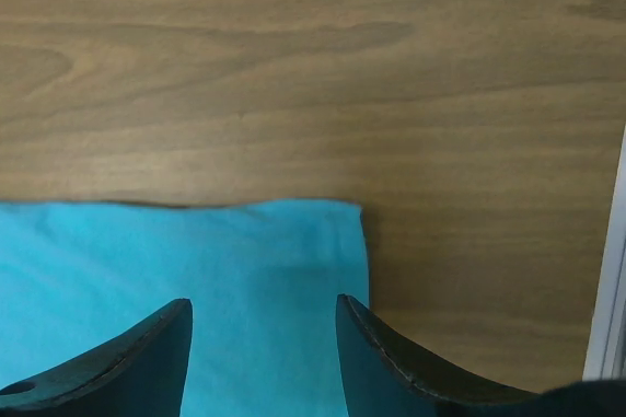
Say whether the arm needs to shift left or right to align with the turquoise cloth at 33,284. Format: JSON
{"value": "left"}
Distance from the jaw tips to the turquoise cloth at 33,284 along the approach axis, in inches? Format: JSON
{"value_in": 1.5}
